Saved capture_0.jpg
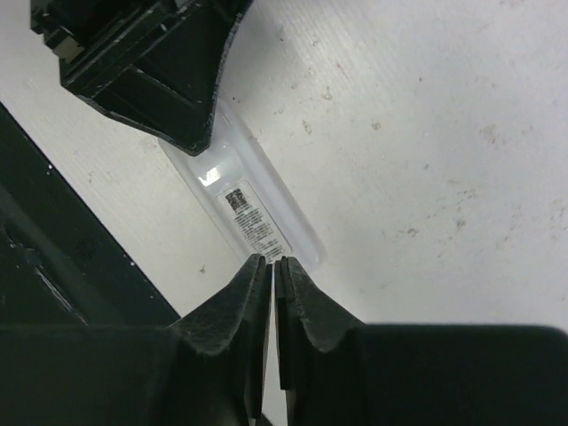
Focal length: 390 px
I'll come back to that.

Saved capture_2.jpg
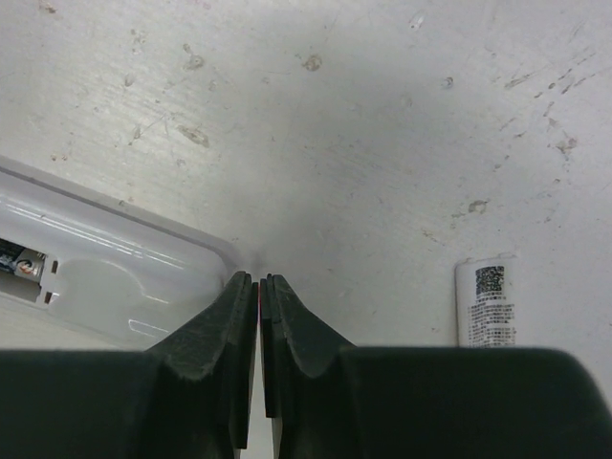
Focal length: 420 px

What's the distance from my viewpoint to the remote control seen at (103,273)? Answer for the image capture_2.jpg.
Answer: ~13.3 centimetres
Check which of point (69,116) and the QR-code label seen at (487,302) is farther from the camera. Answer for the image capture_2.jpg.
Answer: the QR-code label seen at (487,302)
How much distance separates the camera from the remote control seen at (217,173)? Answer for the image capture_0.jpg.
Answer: ~23.8 centimetres
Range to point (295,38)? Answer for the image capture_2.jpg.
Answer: ~12.7 centimetres
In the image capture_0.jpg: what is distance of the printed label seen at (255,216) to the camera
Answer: ~24.3 centimetres
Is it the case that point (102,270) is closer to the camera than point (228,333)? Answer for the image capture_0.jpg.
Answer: no
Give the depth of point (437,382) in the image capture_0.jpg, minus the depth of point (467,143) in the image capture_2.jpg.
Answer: -11.4 centimetres
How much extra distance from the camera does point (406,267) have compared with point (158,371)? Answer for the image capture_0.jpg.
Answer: ~24.2 centimetres
